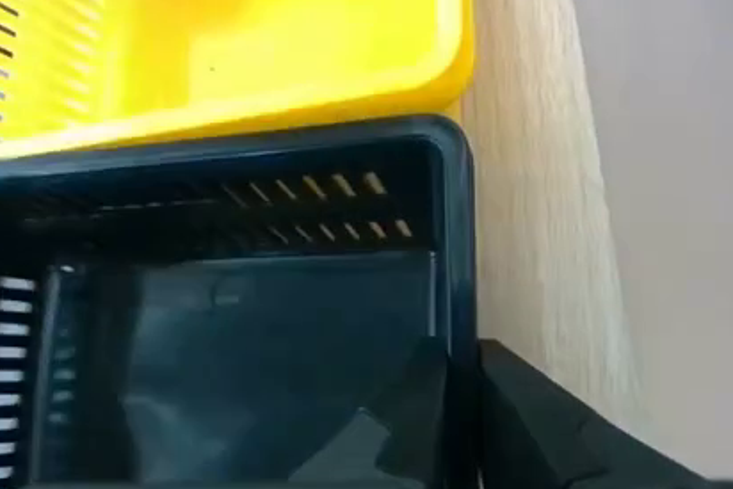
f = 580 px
[INFO] the black basket at (153, 347) horizontal offset from tool tip: 8.5 cm to the left
[INFO] fingers to the black basket at (153, 347) forward along the gripper's axis: 5.4 cm
